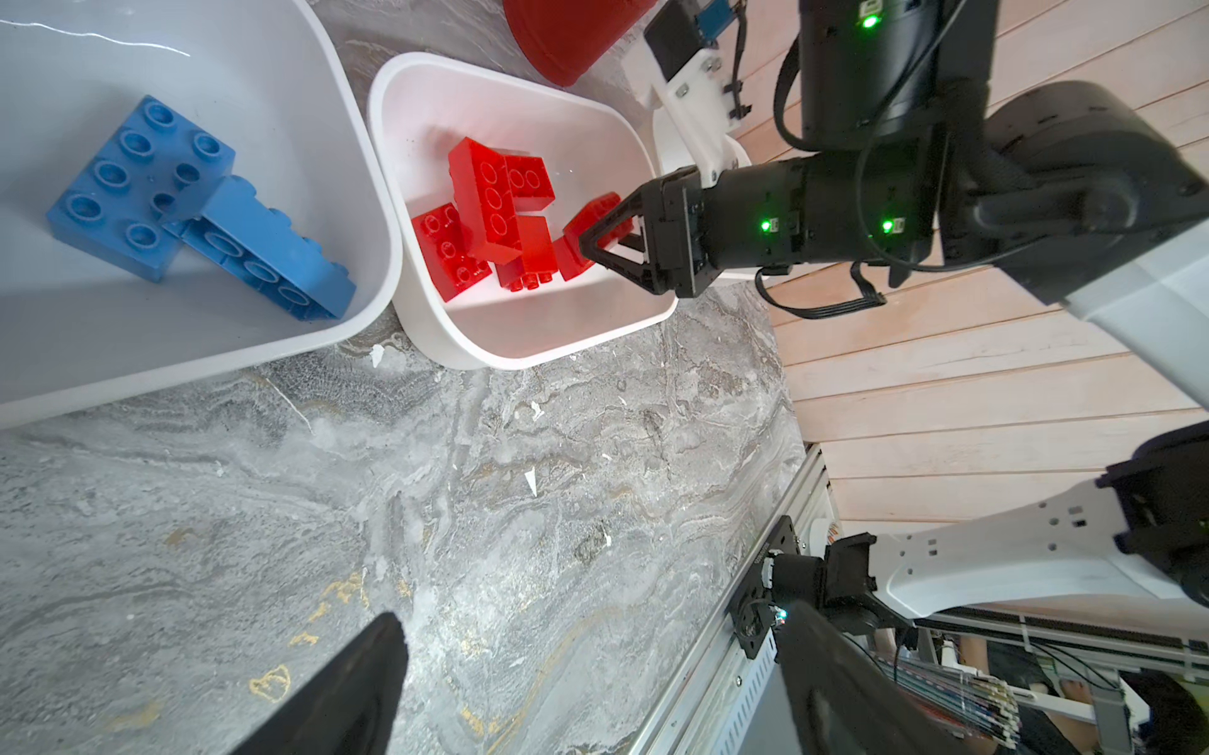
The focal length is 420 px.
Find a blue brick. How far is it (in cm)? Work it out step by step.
Location: (157, 155)
Endpoints: (96, 256), (186, 118)
Size in pixels = √((186 − 96)² + (256 − 118)²) = 165 px
Real size ≈ 6.6 cm
Depth = focal length × real size ÷ size in pixels = 420 × 6.6 ÷ 165 = 16.8 cm
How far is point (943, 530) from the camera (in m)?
0.397
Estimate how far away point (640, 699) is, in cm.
35.1
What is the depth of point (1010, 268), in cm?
18.2
